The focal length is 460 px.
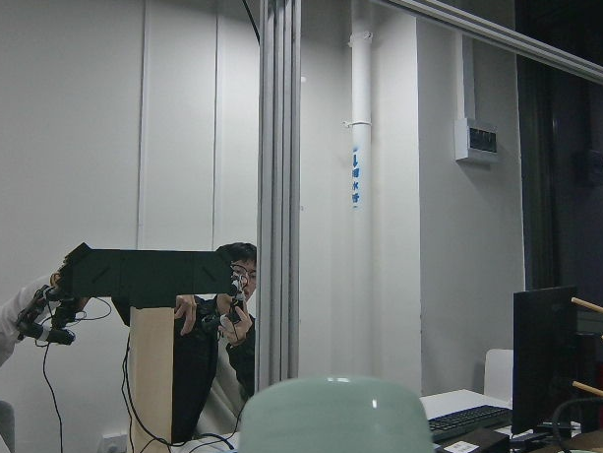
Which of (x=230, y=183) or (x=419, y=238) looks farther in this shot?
(x=230, y=183)

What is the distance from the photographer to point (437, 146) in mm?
2720

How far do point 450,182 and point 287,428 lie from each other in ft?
9.205

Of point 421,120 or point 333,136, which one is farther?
point 333,136

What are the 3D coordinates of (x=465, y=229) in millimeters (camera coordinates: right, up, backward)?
(1005, -21, -2801)

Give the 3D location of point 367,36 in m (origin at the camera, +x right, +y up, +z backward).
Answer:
(0.423, 1.217, -2.951)

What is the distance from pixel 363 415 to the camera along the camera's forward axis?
0.114 m

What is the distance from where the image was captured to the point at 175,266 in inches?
48.40

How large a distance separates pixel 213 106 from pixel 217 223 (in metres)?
0.699

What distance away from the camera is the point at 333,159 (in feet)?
10.184

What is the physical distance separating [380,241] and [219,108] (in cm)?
127.4

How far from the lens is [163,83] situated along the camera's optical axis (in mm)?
2611

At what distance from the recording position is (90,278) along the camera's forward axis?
1.119 m

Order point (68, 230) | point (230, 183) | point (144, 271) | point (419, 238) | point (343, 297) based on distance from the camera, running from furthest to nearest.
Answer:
point (343, 297) > point (230, 183) > point (419, 238) > point (68, 230) > point (144, 271)

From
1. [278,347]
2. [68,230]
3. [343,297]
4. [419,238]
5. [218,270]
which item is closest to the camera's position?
[278,347]

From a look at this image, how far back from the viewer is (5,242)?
2.209 metres

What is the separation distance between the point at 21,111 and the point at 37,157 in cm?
23.5

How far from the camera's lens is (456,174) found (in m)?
2.792

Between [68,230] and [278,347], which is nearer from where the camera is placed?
[278,347]

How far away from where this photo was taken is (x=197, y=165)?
2.674 m

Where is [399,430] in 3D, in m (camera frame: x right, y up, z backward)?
(0.025, -0.052, -0.117)

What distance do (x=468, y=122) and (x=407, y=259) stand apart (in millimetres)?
906

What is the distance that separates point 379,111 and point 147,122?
1.413 metres
